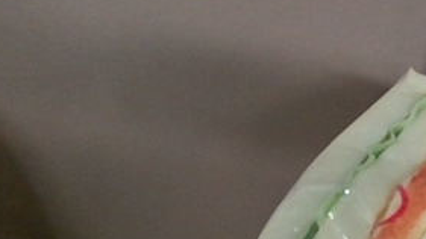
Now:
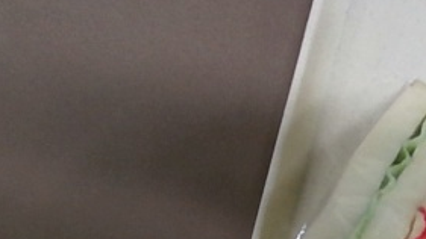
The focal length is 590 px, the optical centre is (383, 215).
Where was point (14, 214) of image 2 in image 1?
[216, 147]
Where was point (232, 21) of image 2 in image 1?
out of view
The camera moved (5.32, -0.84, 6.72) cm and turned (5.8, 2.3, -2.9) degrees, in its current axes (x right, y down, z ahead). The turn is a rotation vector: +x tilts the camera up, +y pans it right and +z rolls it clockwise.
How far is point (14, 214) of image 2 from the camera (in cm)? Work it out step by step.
Match in image 1: (216, 147)
Lens distortion: small
With the camera's turn undone = (216, 147) rotated by (-5.8, -2.3, 2.9) degrees = (194, 198)
Disparity in x = 194 - 14 = 180 px
Pixels from centre = 194 - 383 = -189 px
Depth = (focal length * move right - pixels from centre * move ahead) / disparity = (590 * 5.32 - (-189) * 6.72) / 180 = (3138.8 - (-1270.08)) / 180 = 4408.88 / 180 = 24.5 cm
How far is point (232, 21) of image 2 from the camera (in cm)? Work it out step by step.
Match in image 1: out of view, so can't triangulate
Depth ≈ 22.0 cm
